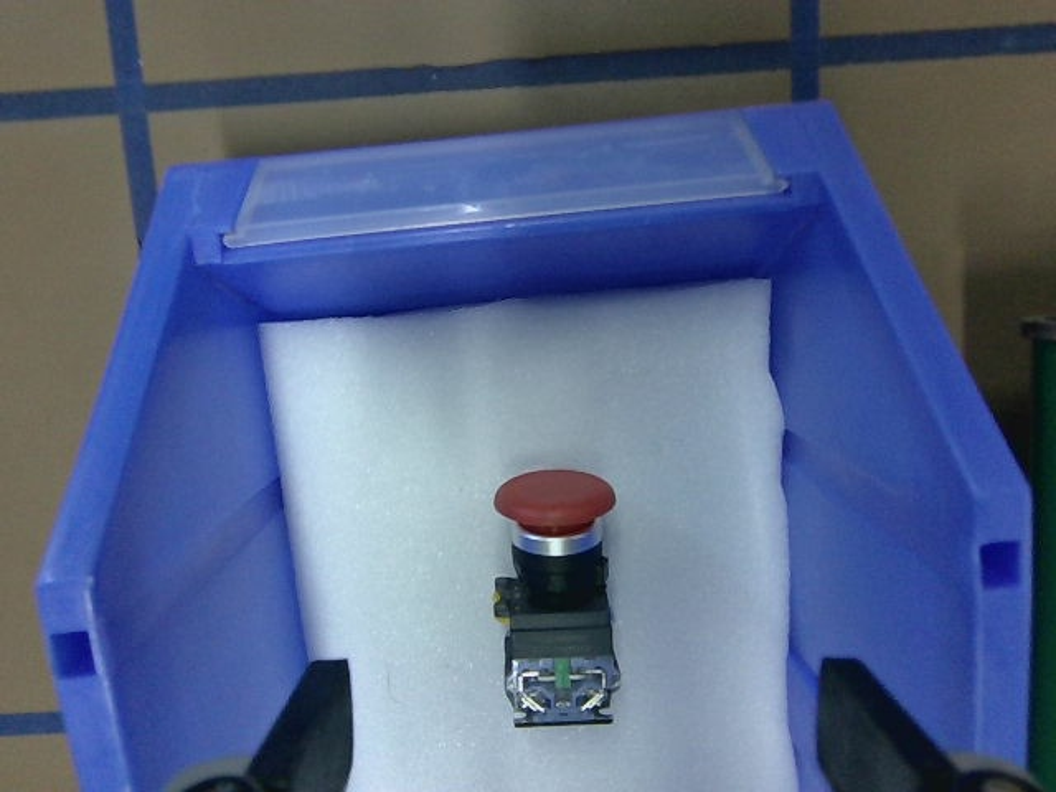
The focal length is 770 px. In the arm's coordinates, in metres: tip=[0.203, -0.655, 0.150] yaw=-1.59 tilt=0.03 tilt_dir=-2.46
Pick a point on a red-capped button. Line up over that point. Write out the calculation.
Red-capped button: pixel (551, 502)
Going straight down, the gripper lands at: (569, 555)
Offset right in the image ~ -0.005 m
Offset up in the image ~ 0.016 m
Image right, in the arm's axes = (cos(yaw), sin(yaw)) = (cos(-1.59), sin(-1.59)) = (-0.019, -1.000)
Image up, in the arm's axes = (-sin(yaw), cos(yaw)) = (1.000, -0.019)
Move = offset right * image right + offset up * image up = -0.005 * (-0.019, -1.000) + 0.016 * (1.000, -0.019) = (0.016, 0.005) m
New position = tip + move = (0.203, -0.655) + (0.016, 0.005) = (0.219, -0.650) m
Length of the move = sqrt(0.016**2 + 0.005**2) = 0.017 m
Lined up to begin with (within 0.02 m)? 0.017 < 0.02, so yes
